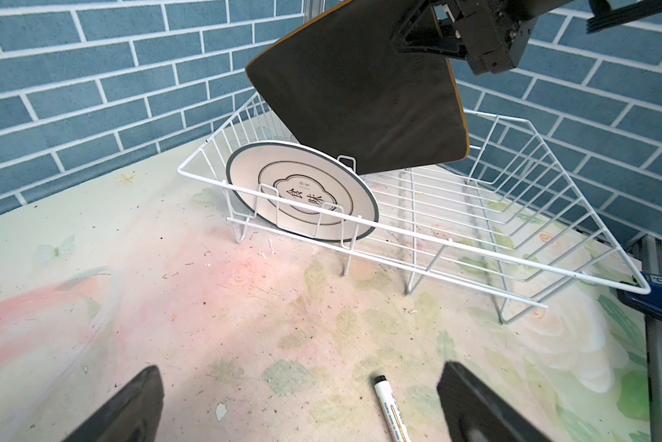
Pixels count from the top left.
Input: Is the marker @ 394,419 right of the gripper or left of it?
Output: right
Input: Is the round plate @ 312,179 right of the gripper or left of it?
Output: right
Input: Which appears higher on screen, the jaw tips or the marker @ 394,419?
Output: the jaw tips
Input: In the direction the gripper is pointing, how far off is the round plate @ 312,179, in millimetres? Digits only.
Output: 233
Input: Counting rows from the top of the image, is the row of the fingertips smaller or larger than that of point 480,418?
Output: smaller
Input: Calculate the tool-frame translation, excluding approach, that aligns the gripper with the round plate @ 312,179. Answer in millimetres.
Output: right 17, down 25
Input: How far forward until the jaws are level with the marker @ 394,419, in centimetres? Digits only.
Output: 8.7
